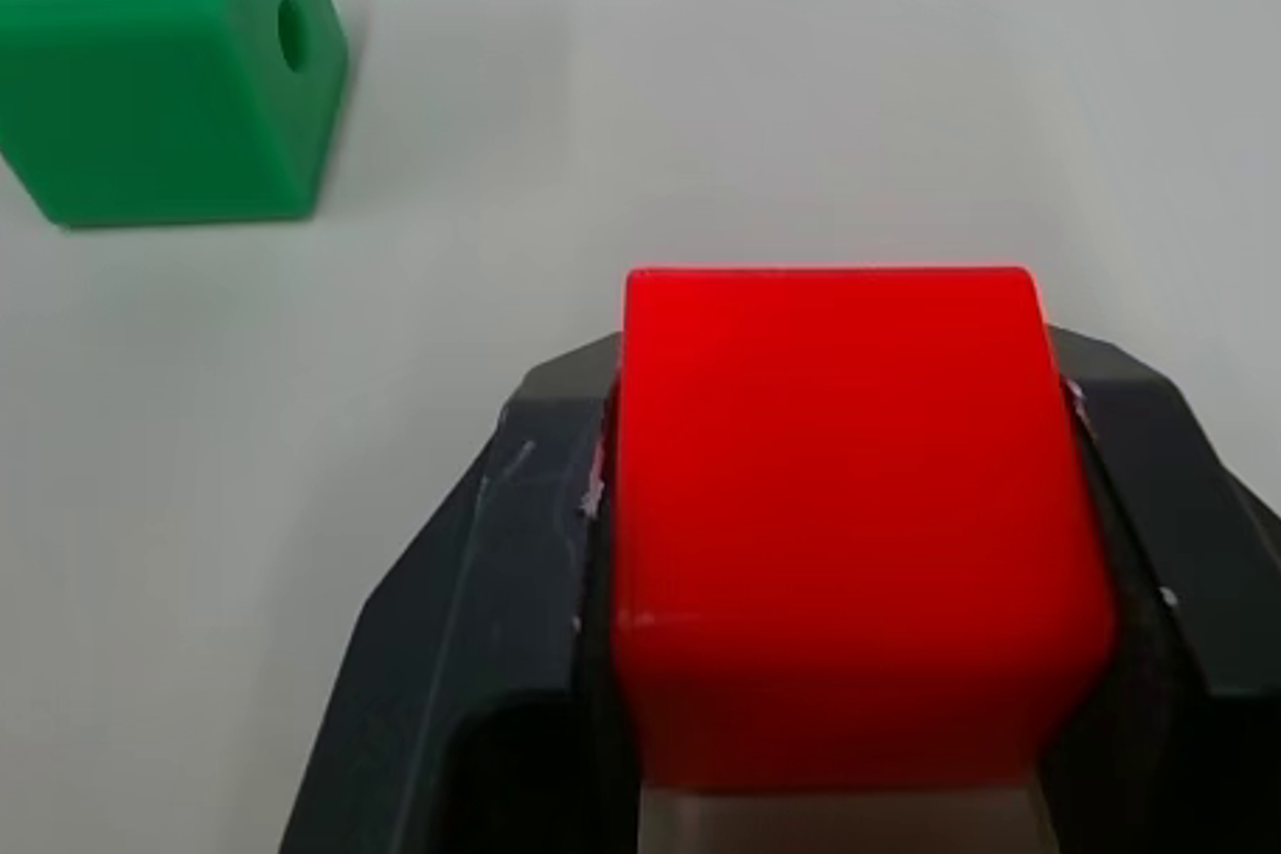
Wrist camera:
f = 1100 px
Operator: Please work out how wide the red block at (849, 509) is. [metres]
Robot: 0.028 metres.
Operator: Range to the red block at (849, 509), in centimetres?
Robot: 6.5 centimetres.
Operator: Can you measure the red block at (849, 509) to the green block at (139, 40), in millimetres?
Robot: 84 millimetres.
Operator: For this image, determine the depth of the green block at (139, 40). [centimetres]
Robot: 10.6 centimetres.
